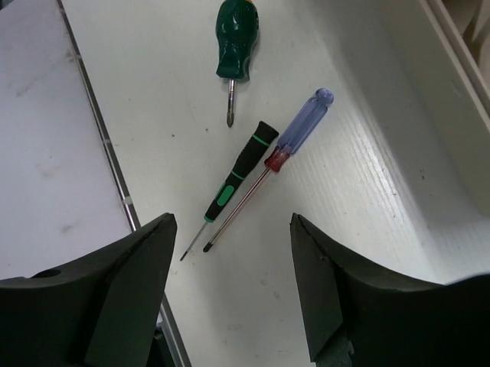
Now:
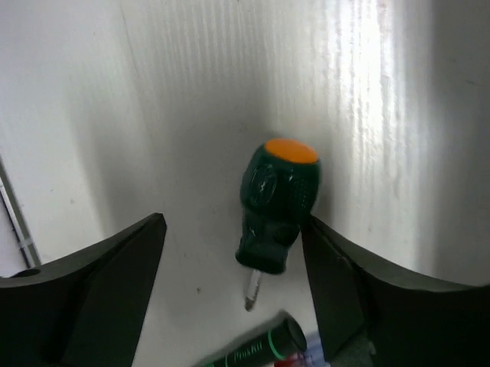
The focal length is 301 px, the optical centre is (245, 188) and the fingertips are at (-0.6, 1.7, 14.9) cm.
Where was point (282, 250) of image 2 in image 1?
[243, 59]
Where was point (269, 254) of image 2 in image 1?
[236, 64]
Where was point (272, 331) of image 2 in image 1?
[255, 132]
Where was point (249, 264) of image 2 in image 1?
[225, 75]
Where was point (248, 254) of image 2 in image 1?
[223, 68]
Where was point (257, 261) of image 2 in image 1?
[229, 72]
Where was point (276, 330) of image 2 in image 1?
[257, 130]
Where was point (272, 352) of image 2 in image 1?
[260, 143]
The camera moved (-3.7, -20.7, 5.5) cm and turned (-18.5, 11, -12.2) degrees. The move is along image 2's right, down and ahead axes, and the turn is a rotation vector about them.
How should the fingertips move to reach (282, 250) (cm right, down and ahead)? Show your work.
In image 1: (243, 59)
Lens distortion: small
Without the rotation = (243, 59) rotated by (18.5, -11, 12.2) degrees = (224, -86)
Parallax in y = -86 - 250 = -336 px
Pixels from centre = -86 - 188 = -274 px
Depth = (focal length · move down - pixels from centre · move ahead) / parallax = (301 · (-20.7) - (-274) · 5.5) / (-336) = (-6230.7 - (-1507)) / (-336) = -4723.7 / (-336) = 14.1 cm
Right of the camera = (x - centre x) · depth / focal length = (282 - 245) · 14.1 / 301 = 1.7 cm
Down from the camera = (y - centre y) · depth / focal length = (250 - 188) · 14.1 / 301 = 2.9 cm
From the fingertips = (right, down, depth) - fingertips = (1.7, 2.9, 14.1) - (-0.6, 1.7, 14.9) = (2.3, 1.2, -0.8) cm
Between the fingers? maybe
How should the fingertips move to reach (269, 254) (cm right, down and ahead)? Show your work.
In image 1: (236, 64)
Lens distortion: small
Without the rotation = (236, 64) rotated by (18.5, -11, 12.2) degrees = (214, -82)
Parallax in y = -82 - 254 = -336 px
Pixels from centre = -82 - 188 = -270 px
Depth = (focal length · move down - pixels from centre · move ahead) / parallax = (301 · (-20.7) - (-270) · 5.5) / (-336) = (-6230.7 - (-1485)) / (-336) = -4745.7 / (-336) = 14.1 cm
Right of the camera = (x - centre x) · depth / focal length = (269 - 245) · 14.1 / 301 = 1.1 cm
Down from the camera = (y - centre y) · depth / focal length = (254 - 188) · 14.1 / 301 = 3.1 cm
From the fingertips = (right, down, depth) - fingertips = (1.1, 3.1, 14.1) - (-0.6, 1.7, 14.9) = (1.7, 1.4, -0.8) cm
Between the fingers? yes
